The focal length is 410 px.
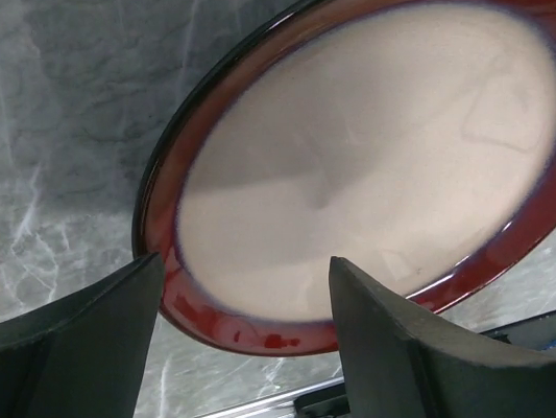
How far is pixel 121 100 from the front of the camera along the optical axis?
5.07 inches

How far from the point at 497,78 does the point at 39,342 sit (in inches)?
6.53

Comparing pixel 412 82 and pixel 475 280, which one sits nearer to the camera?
pixel 412 82

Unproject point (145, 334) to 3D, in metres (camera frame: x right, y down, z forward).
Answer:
(-0.043, 0.041, 0.129)

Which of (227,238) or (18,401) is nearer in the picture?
(18,401)

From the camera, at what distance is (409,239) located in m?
0.208

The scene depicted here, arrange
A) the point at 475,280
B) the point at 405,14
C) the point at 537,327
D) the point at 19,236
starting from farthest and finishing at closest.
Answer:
1. the point at 537,327
2. the point at 475,280
3. the point at 19,236
4. the point at 405,14

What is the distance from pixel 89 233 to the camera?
0.529ft

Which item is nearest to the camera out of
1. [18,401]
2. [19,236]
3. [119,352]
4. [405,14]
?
[18,401]

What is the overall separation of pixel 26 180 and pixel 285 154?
0.092 m

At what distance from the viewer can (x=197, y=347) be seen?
24.4 cm

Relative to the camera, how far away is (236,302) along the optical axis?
0.202 meters

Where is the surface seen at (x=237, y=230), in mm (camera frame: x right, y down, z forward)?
(-17, 9, 170)

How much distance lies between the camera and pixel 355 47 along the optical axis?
131 mm

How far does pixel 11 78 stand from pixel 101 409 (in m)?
0.095

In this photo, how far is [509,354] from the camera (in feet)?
0.210

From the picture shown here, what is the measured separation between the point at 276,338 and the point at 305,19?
16.6 cm

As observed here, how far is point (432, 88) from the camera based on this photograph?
150mm

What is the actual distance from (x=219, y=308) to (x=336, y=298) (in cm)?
7.8

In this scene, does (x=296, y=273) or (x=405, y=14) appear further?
(x=296, y=273)

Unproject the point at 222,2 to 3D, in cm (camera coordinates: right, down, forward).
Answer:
(-1.6, -6.0, 11.8)

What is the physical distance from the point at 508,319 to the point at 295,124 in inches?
11.86

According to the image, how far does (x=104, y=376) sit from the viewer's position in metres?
0.096
